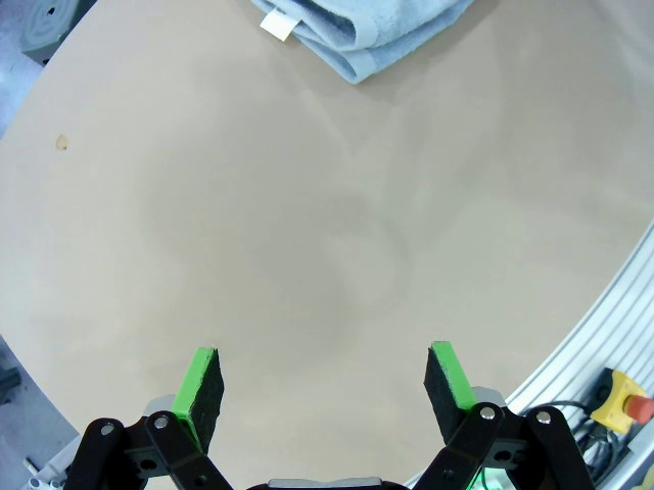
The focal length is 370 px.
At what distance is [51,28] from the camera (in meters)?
0.717

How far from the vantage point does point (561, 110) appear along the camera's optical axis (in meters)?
0.278

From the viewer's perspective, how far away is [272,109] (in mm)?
292

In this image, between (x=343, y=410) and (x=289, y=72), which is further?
(x=343, y=410)

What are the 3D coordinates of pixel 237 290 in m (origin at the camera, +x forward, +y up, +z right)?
(0.308, -0.034, -0.075)

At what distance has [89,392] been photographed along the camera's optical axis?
328 mm

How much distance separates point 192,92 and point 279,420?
307 mm

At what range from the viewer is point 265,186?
298mm

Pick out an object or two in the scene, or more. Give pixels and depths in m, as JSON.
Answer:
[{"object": "towel", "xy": [359, 31], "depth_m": 0.248}]

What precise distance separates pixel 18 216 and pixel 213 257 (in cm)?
25.4

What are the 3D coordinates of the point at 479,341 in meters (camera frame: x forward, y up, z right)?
(0.301, -0.080, 0.136)

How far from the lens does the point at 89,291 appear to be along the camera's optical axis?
12.45 inches

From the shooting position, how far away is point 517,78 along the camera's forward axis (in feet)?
0.911

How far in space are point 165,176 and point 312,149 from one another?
132 millimetres

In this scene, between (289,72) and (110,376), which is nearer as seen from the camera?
(289,72)

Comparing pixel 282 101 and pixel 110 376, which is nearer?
pixel 282 101

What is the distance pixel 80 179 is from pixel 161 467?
12.64 inches

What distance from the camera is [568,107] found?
0.277 m
